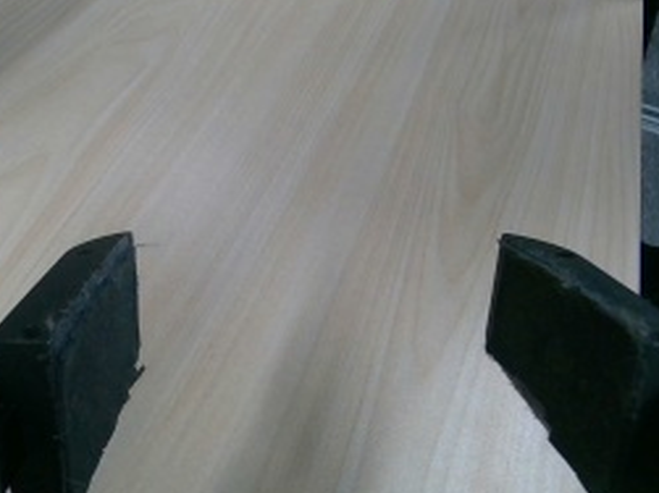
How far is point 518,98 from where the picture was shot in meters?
0.289

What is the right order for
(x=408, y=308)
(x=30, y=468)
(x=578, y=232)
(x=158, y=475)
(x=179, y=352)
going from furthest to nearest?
(x=578, y=232) → (x=408, y=308) → (x=179, y=352) → (x=158, y=475) → (x=30, y=468)

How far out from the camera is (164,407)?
0.568ft

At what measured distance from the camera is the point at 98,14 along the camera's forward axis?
280 millimetres

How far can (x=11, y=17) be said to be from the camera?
0.884 ft

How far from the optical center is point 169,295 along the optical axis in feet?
0.642

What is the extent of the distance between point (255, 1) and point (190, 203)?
14.7cm

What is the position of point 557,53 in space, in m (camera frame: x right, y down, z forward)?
(0.121, -0.103, 0.317)

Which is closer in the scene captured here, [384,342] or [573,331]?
[573,331]

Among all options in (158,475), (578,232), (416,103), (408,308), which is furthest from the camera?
(416,103)

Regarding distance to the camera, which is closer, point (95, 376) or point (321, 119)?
point (95, 376)

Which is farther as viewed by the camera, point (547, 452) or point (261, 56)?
point (261, 56)

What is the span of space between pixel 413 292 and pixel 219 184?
3.43 inches

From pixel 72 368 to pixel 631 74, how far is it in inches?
12.85

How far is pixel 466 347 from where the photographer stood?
20.3 cm

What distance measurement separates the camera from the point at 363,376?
7.50 inches

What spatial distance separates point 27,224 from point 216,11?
6.24 inches

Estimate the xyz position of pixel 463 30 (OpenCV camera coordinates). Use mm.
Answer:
(72, -118, 318)

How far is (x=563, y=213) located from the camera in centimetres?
24.8

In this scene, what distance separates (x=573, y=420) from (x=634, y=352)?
0.053 ft

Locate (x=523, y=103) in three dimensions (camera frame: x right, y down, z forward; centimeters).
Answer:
(9.3, -7.0, 28.7)

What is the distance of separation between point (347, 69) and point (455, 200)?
0.297 ft

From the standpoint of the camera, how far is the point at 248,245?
0.700ft
